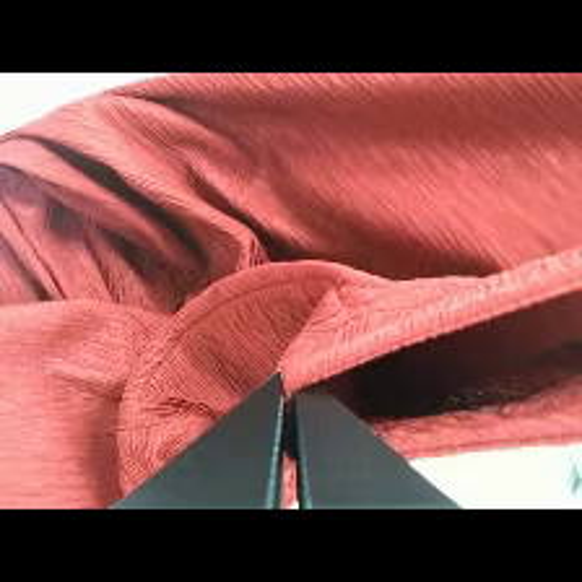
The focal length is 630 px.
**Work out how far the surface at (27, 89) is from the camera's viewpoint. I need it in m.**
0.279m

